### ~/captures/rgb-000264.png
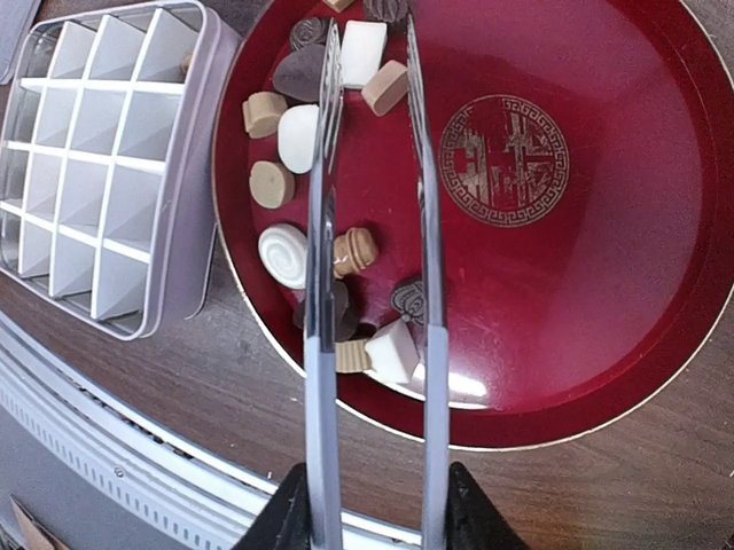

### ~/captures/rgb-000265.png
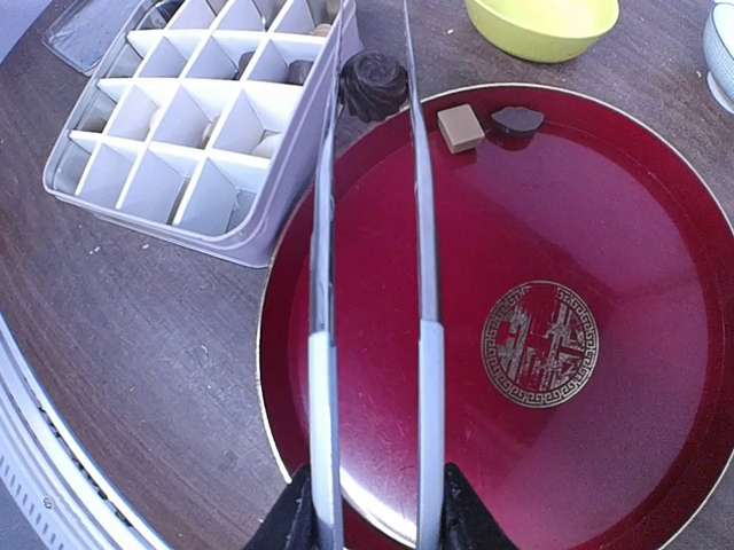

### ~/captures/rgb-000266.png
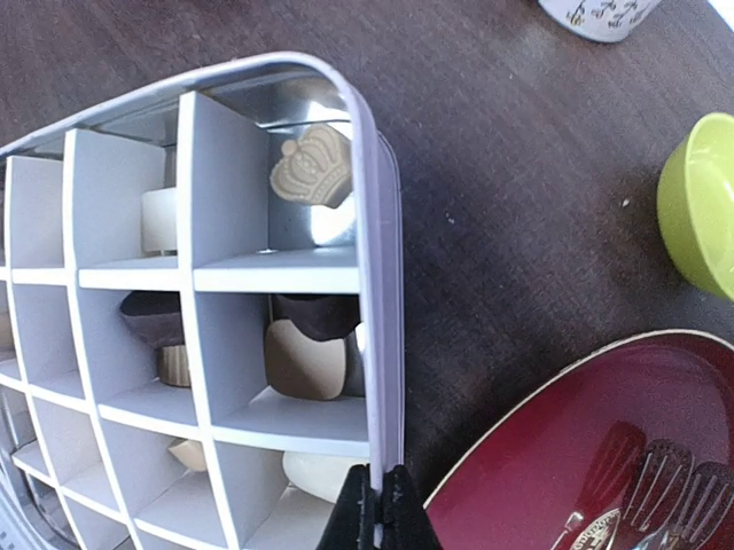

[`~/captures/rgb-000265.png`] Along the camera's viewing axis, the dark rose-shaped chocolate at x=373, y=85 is 3.9 in out.
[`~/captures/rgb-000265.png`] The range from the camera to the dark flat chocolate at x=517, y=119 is 8.3 in.
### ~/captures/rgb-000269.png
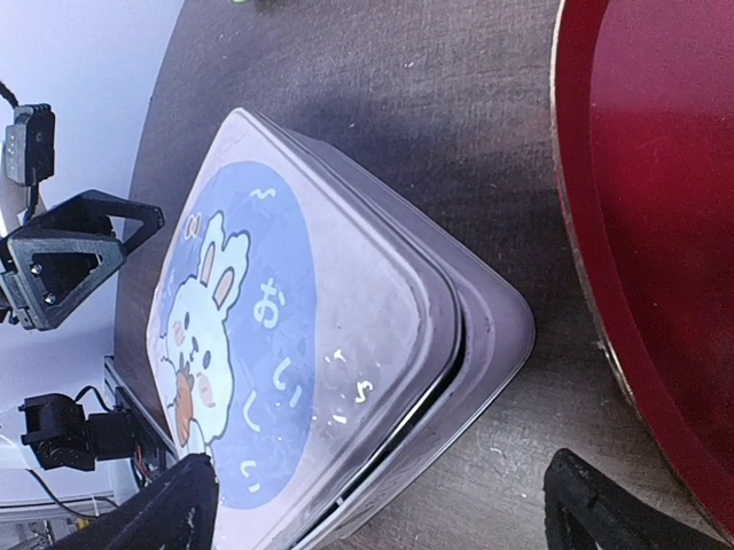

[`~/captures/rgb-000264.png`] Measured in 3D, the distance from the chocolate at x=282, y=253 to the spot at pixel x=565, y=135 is 6.4 in.
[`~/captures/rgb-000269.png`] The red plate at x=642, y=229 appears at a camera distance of 4.5 in.
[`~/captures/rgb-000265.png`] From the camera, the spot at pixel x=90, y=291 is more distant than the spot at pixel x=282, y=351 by 1.3 in.
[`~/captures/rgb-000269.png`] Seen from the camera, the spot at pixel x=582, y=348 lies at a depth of 5.0 in.
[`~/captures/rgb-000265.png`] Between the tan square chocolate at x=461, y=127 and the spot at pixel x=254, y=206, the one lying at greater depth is the tan square chocolate at x=461, y=127.
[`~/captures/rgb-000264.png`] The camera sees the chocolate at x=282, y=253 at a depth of 7.7 in.
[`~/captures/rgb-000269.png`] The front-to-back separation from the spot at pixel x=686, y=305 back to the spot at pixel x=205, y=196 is 3.4 in.
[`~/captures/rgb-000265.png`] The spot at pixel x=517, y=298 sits 8.0 in from the camera.
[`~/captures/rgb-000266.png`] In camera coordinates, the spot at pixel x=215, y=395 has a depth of 4.0 in.
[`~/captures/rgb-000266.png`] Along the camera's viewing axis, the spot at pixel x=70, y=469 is 4.8 in out.
